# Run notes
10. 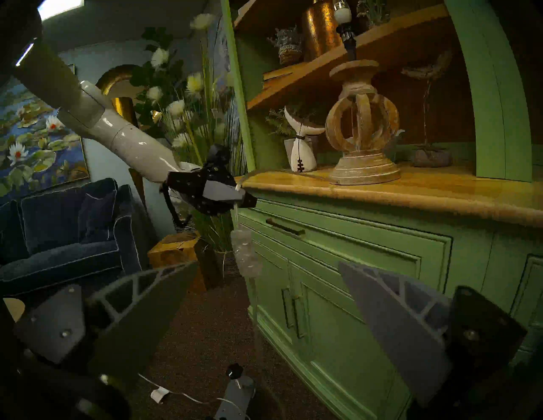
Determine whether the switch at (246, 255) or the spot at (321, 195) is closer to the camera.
The switch at (246, 255).
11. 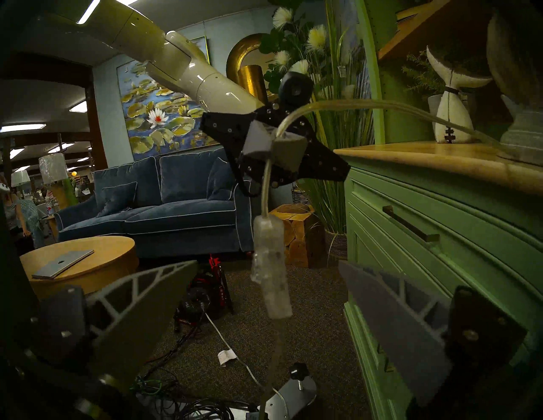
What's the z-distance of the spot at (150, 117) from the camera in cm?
229.3cm.
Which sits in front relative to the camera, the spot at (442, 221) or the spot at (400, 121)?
The spot at (442, 221).
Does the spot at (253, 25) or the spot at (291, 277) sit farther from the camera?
The spot at (253, 25).
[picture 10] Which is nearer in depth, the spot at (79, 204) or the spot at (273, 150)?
The spot at (273, 150).
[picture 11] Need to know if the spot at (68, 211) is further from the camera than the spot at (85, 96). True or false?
False.
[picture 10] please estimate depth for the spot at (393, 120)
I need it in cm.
35.0cm.
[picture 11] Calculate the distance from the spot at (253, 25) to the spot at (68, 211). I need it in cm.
278.2cm.
